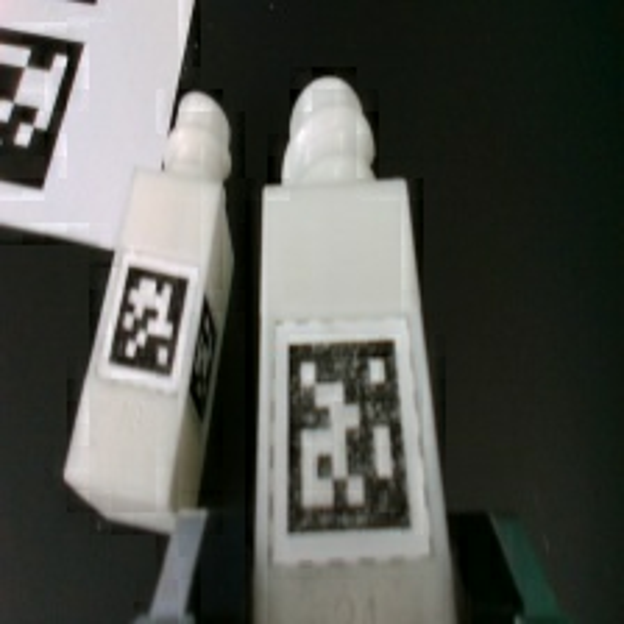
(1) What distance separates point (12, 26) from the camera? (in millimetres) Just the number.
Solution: 196
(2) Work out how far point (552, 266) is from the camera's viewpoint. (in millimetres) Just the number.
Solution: 173
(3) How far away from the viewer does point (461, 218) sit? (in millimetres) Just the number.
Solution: 178
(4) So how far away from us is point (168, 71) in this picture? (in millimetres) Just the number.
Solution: 193
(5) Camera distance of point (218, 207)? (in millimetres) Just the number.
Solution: 145
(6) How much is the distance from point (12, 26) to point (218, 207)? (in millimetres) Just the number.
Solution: 127
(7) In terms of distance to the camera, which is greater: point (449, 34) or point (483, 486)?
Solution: point (449, 34)
